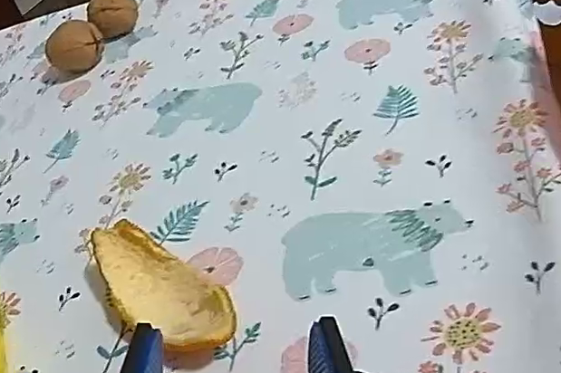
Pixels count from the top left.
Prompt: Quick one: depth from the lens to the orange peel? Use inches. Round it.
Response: 7 inches

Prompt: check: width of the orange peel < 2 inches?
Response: yes

